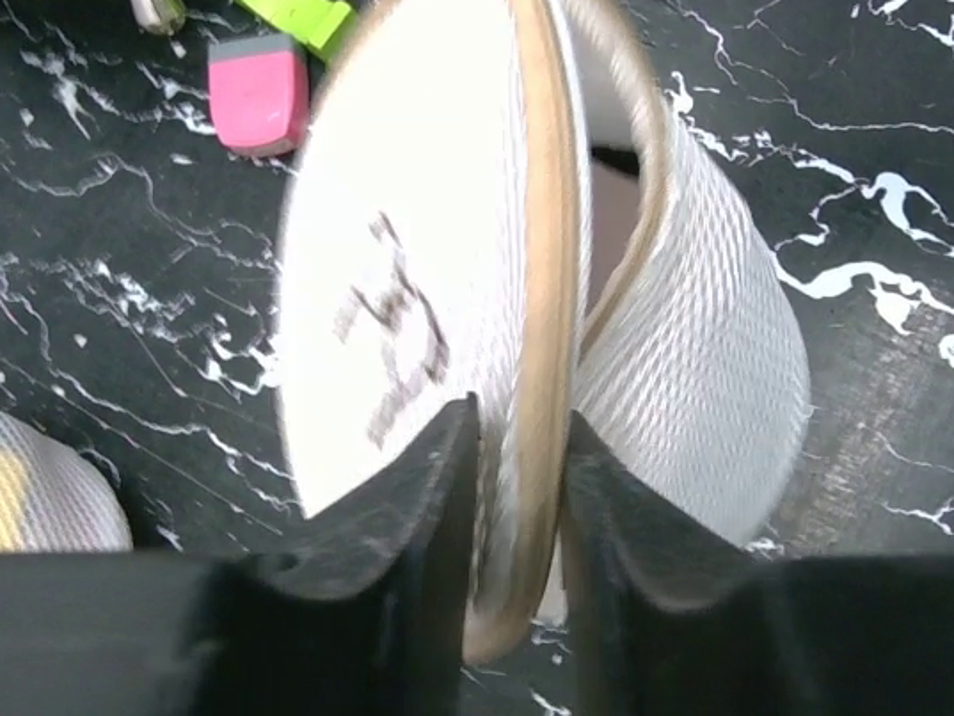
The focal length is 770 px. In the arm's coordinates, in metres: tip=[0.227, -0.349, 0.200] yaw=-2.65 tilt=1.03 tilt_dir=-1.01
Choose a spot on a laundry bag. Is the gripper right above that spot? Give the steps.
Laundry bag: at (468, 286)
Going straight down, the gripper lands at: (514, 425)
Error right in the picture ≈ -0.008 m
Error up in the picture ≈ 0.026 m
Picture right, in the arm's axes = (cos(yaw), sin(yaw)) = (cos(-2.65), sin(-2.65)) = (-0.882, -0.472)
Picture up, in the arm's axes = (-sin(yaw), cos(yaw)) = (0.472, -0.882)
Move = error right × picture right + error up × picture up = -0.008 × (-0.882, -0.472) + 0.026 × (0.472, -0.882) = (0.019, -0.019) m
New position = tip + move = (0.227, -0.349) + (0.019, -0.019) = (0.246, -0.368) m
Length of the move = √(0.019² + (-0.019)²) = 0.027 m
Lined up (within 0.02 m)? 0.027 ≥ 0.02, so no
